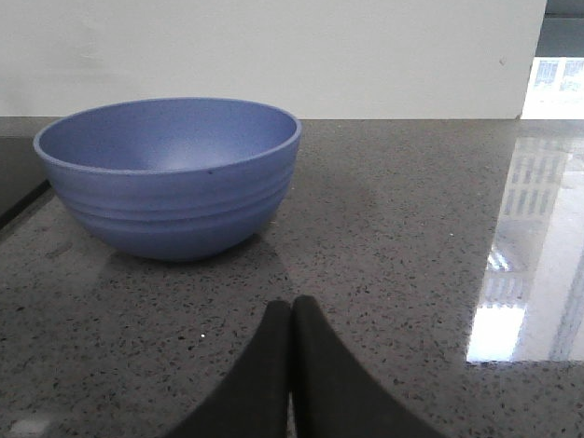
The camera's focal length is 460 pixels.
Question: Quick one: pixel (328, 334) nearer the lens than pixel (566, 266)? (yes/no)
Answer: Yes.

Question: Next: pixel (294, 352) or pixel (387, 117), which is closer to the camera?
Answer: Pixel (294, 352).

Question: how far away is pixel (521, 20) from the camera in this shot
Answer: Roughly 52.1 cm.

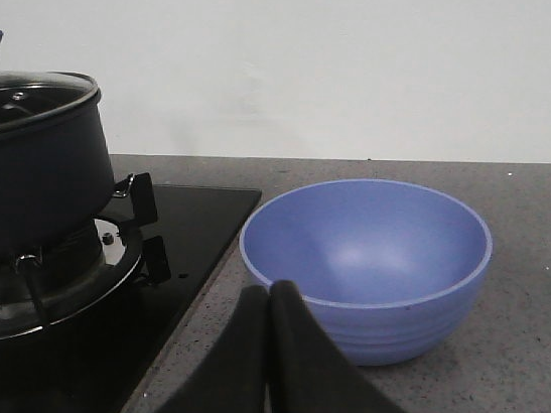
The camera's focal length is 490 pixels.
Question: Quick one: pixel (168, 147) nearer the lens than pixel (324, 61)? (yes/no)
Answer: No.

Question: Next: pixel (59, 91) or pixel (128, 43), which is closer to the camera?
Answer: Pixel (59, 91).

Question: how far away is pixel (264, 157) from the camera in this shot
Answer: Roughly 62.2 cm.

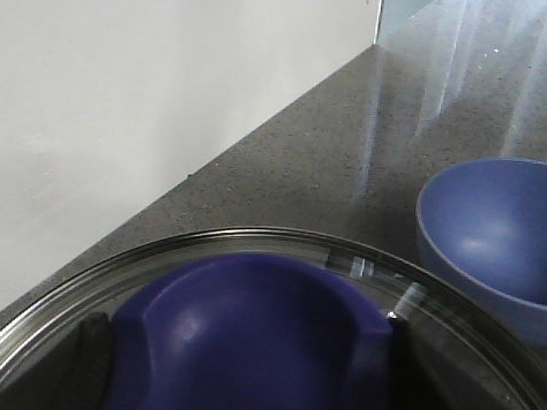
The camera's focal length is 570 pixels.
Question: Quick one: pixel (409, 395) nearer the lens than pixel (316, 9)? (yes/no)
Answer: Yes.

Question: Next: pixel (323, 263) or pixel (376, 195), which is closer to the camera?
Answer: Pixel (323, 263).

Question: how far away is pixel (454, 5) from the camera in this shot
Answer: Roughly 83.9 cm.

